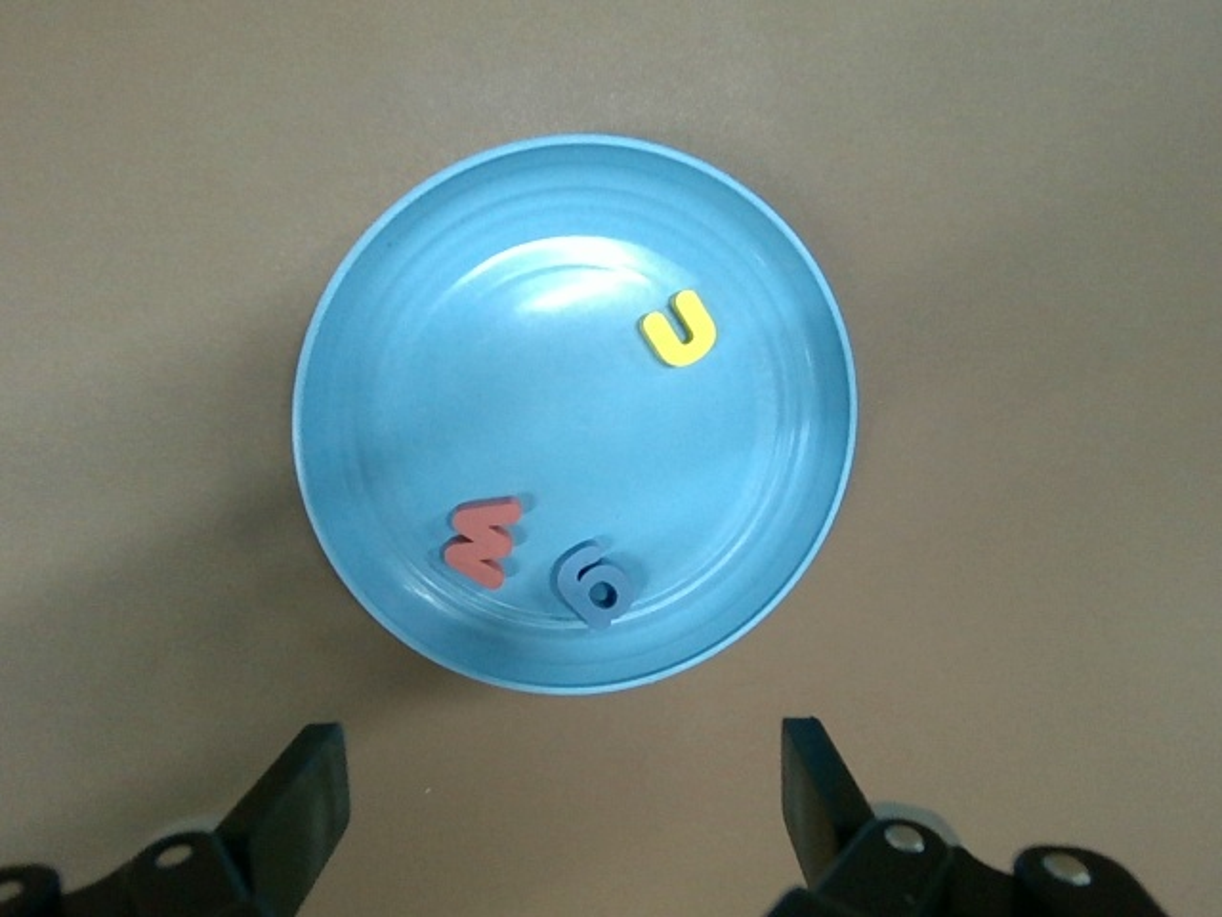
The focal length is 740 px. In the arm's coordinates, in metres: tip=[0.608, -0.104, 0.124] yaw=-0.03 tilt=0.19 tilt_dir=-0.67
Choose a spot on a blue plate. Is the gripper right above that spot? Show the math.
Blue plate: at (482, 363)
Where the gripper would land: (533, 545)
Gap right in the image ~ -0.015 m
Gap up in the image ~ 0.070 m
Image right, in the arm's axes = (cos(yaw), sin(yaw)) = (cos(-0.03), sin(-0.03)) = (1.000, -0.030)
Image up, in the arm's axes = (-sin(yaw), cos(yaw)) = (0.030, 1.000)
Move = gap right * image right + gap up * image up = -0.015 * (1.000, -0.030) + 0.070 * (0.030, 1.000) = (-0.013, 0.070) m
Target = tip + move = (0.608, -0.104) + (-0.013, 0.070) = (0.595, -0.034) m
Distance to move = sqrt((-0.013)**2 + 0.070**2) = 0.071 m
Lined up (within 0.02 m)? 0.071 >= 0.02, so no
